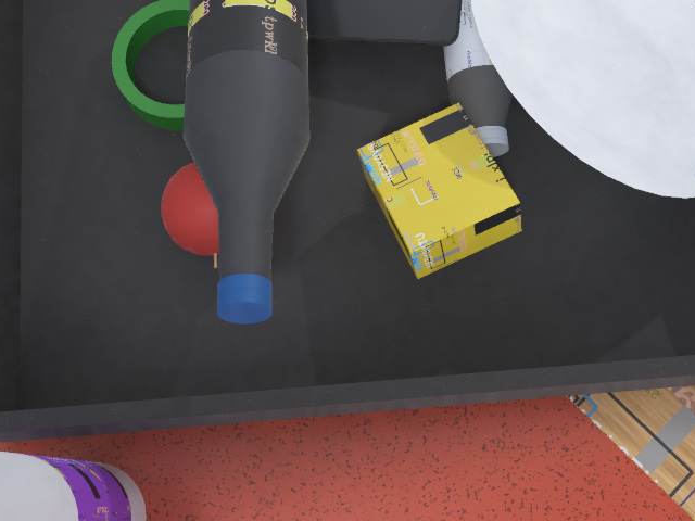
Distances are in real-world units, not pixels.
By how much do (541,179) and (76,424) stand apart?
14.23 inches

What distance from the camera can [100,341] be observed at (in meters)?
0.647

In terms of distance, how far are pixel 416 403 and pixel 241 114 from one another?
0.711 feet

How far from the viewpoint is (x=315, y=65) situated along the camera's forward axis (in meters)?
0.695

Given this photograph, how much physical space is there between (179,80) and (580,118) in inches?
11.66

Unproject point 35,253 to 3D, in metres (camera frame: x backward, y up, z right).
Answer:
(-0.664, 0.005, -0.225)

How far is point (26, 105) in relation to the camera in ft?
2.271

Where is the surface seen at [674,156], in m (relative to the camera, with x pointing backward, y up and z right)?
(-0.623, 0.070, 0.222)

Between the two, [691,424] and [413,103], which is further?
[413,103]

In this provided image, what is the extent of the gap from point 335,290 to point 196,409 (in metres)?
0.141

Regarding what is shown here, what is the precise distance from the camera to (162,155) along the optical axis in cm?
68.0

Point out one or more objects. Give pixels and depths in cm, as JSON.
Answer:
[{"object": "bottle", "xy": [247, 132], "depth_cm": 52.1}, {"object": "plate", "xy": [622, 84], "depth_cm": 64.4}, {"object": "box", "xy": [440, 190], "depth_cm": 58.9}]

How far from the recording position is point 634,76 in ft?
2.146

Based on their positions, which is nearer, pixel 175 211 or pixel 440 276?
pixel 175 211

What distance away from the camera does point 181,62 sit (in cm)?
69.8

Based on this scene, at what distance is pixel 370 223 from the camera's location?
0.664m

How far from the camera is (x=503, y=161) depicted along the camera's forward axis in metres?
0.674
